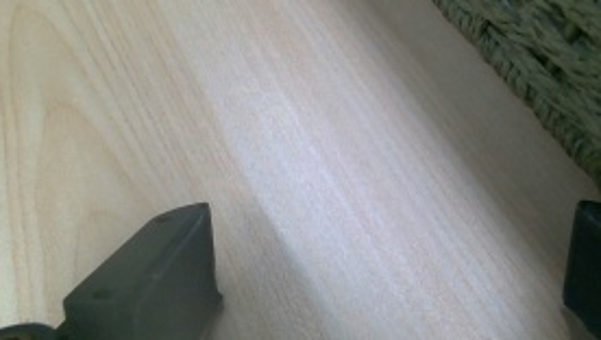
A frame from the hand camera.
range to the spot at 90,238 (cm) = 11.5
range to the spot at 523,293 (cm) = 9.6
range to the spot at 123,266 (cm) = 7.1
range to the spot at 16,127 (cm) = 13.3
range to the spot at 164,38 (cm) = 14.5
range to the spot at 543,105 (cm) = 11.2
